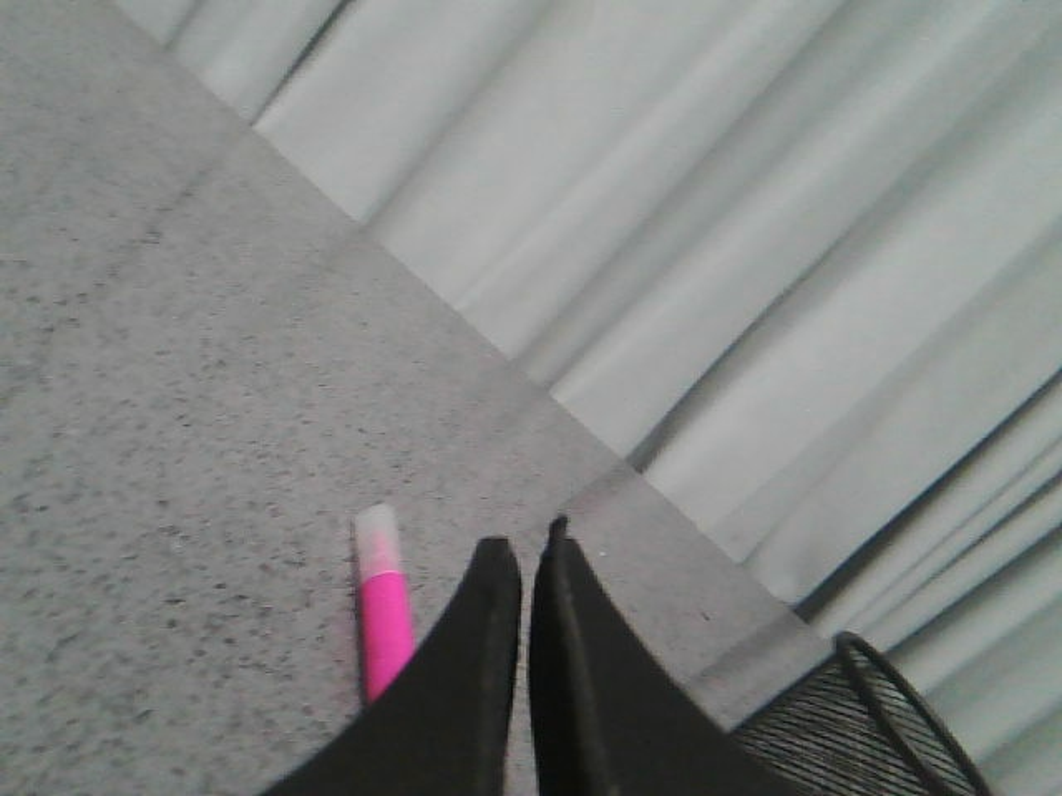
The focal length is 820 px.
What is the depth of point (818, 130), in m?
0.60
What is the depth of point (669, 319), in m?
0.64
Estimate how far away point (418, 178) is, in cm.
61.8
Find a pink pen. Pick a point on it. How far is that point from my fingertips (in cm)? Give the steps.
Where the fingertips would meet: pixel (529, 597), depth ≈ 11.6 cm
Pink pen: pixel (382, 592), depth ≈ 28.0 cm
Forward = object depth - fingertip depth = 28.0 - 11.6 = 16.4 cm
Right of the fingertips ≈ -5.1 cm
Down from the fingertips ≈ 4.5 cm
Total distance = √(forward² + right² + down²) = √(16.4² + (-5.1)² + 4.5²) = 17.8 cm
